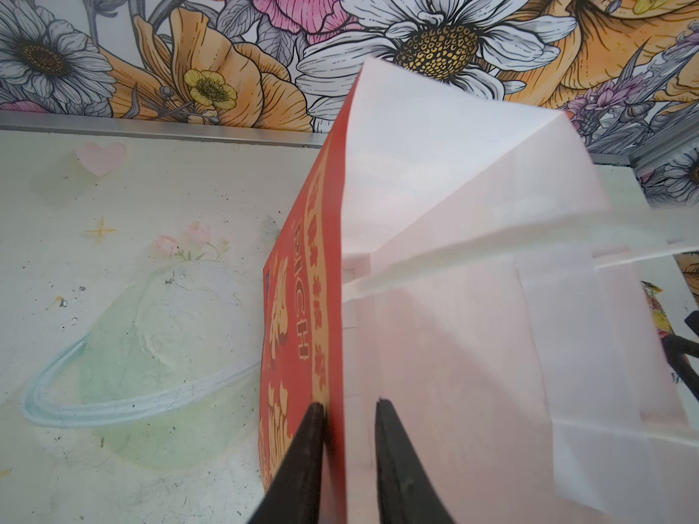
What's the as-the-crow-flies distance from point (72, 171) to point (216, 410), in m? 0.31 m.
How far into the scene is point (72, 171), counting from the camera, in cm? 35 cm.
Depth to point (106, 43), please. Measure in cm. 31 cm.
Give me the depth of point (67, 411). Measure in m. 0.28 m.
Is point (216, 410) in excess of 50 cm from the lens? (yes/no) No.
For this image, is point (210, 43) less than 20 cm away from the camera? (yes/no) No.
